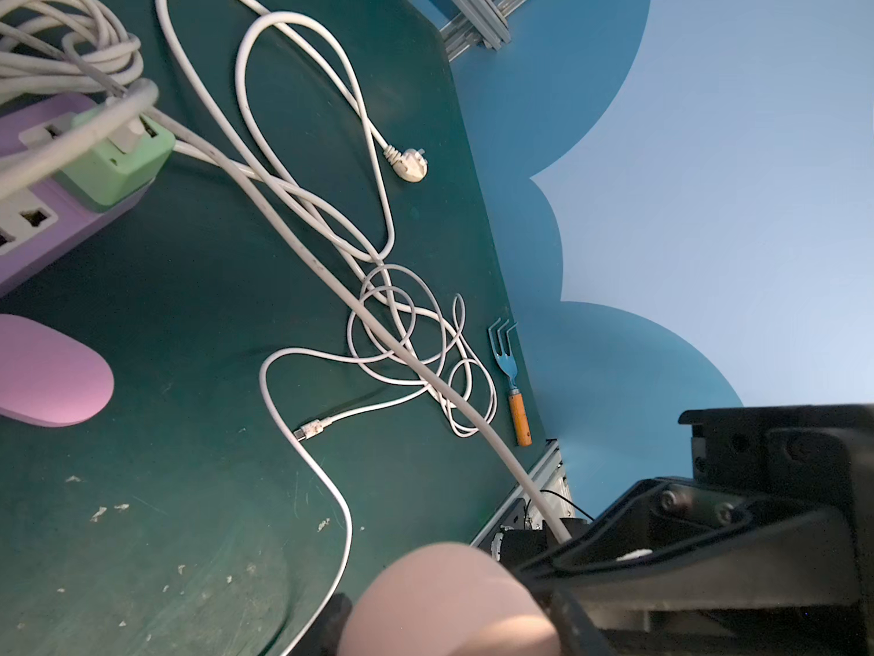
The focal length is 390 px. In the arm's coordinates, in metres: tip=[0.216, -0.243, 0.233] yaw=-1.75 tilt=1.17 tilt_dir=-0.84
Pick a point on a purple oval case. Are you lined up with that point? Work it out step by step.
Purple oval case: pixel (17, 368)
Spot straight below the gripper: (125, 562)
Gap right in the picture ≈ -0.065 m
Gap up in the picture ≈ 0.081 m
Picture right, in the arm's axes = (cos(yaw), sin(yaw)) = (cos(-1.75), sin(-1.75)) = (-0.178, -0.984)
Picture up, in the arm's axes = (-sin(yaw), cos(yaw)) = (0.984, -0.178)
Move = gap right × picture right + gap up × picture up = -0.065 × (-0.178, -0.984) + 0.081 × (0.984, -0.178) = (0.091, 0.050) m
Target = tip + move = (0.216, -0.243) + (0.091, 0.050) = (0.307, -0.193) m
Distance to move = √(0.091² + 0.050²) = 0.104 m
Lined up (within 0.02 m)? 0.104 ≥ 0.02, so no
